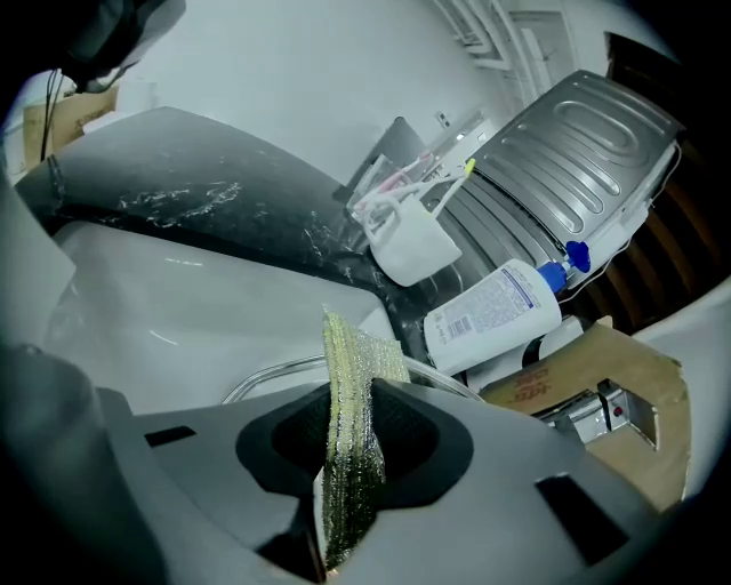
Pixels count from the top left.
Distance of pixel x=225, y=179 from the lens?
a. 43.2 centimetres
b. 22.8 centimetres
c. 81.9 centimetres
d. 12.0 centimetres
d. 12.0 centimetres
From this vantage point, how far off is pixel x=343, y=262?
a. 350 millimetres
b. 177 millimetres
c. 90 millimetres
b. 177 millimetres
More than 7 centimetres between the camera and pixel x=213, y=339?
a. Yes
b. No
a. Yes
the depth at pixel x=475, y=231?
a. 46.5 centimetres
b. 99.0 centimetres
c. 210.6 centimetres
a. 46.5 centimetres
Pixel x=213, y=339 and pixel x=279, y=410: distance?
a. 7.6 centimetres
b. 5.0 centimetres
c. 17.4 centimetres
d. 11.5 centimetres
d. 11.5 centimetres
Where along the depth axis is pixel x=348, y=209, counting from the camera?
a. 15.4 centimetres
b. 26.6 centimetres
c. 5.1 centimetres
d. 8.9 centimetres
b. 26.6 centimetres
